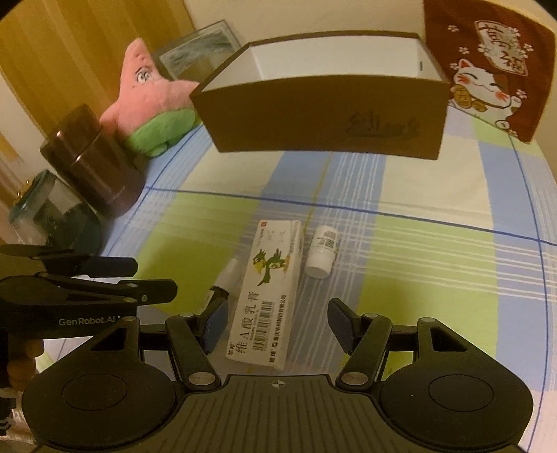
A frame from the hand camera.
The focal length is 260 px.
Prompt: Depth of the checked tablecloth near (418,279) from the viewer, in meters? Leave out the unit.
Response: 0.229

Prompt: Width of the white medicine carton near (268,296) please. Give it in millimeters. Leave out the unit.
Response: 43

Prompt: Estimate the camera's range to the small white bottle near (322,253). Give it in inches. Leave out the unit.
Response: 9.5

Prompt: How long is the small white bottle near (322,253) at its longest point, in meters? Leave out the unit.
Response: 0.054

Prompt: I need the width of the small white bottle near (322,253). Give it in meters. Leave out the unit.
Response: 0.027

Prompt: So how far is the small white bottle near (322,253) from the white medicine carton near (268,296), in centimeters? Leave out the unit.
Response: 7.4

